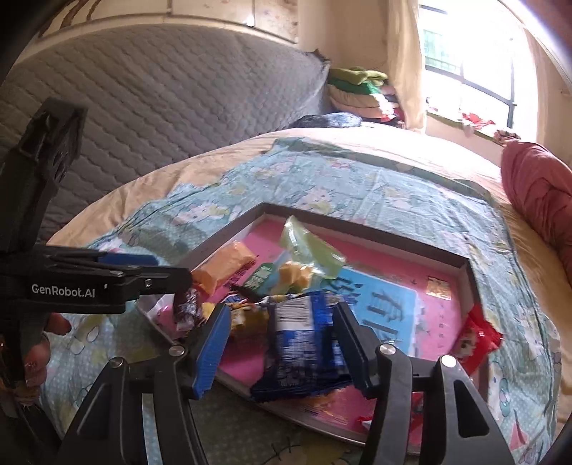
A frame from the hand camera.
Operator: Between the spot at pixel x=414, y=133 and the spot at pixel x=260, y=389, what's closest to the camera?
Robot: The spot at pixel x=260, y=389.
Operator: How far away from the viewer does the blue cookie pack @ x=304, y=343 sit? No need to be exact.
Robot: Around 0.11 m.
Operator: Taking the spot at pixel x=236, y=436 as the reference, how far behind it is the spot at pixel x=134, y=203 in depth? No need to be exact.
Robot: Around 0.27 m.
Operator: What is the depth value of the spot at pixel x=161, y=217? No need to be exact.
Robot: Around 0.32 m.
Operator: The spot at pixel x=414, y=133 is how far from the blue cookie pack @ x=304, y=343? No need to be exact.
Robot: Around 1.60 m.
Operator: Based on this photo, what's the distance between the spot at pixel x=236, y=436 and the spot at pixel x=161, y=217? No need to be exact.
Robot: Around 0.33 m.
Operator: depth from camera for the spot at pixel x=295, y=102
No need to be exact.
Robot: Around 1.05 m.
